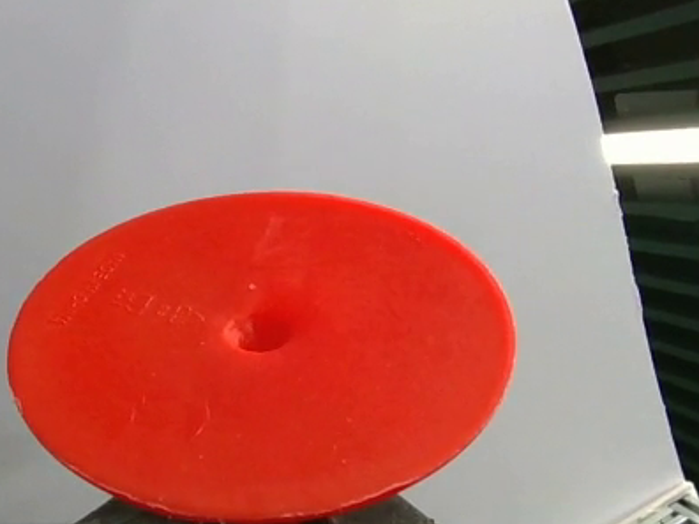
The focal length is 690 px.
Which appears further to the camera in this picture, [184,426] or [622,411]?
[622,411]

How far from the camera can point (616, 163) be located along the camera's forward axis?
9.575ft

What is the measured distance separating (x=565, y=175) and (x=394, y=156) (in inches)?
6.93

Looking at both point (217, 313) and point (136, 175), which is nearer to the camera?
point (217, 313)

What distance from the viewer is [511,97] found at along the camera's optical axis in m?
0.63

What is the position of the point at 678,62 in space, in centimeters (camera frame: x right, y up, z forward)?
(111.6, 67.3, 254.2)

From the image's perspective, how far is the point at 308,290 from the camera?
0.343 feet

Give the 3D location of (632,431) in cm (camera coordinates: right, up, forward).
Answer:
(31.2, -18.9, 78.2)

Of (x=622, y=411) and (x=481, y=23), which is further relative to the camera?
(x=622, y=411)

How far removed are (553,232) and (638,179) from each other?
2.58 m

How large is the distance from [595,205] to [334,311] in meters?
0.64

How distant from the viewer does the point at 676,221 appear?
293.1 cm

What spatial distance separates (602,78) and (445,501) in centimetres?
256.9

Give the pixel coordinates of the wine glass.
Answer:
(262, 353)

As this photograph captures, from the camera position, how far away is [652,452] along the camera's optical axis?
0.81 m

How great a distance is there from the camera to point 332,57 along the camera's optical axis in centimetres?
57.3

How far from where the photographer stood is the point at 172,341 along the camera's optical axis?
9.3 cm

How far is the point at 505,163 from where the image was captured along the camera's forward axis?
25.34 inches
